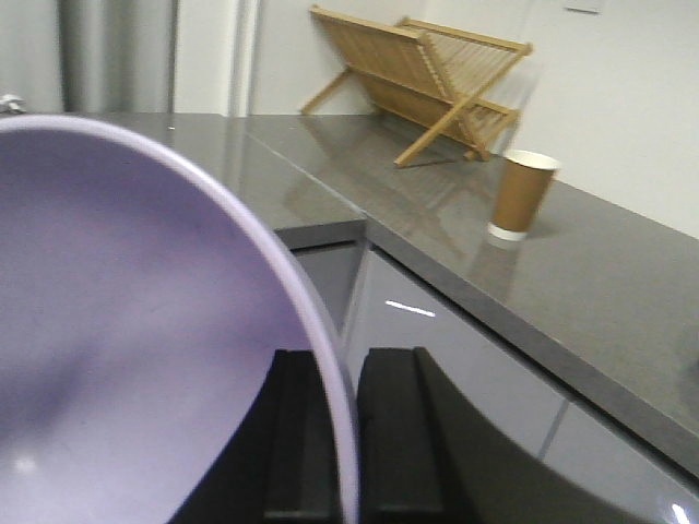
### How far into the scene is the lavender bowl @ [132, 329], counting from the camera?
154 millimetres

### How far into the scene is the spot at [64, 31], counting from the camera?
1101 millimetres

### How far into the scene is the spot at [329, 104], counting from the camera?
1492 millimetres

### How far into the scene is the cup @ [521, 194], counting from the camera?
845 millimetres

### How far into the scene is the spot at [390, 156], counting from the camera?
1221 millimetres

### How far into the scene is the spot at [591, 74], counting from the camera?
1181 millimetres

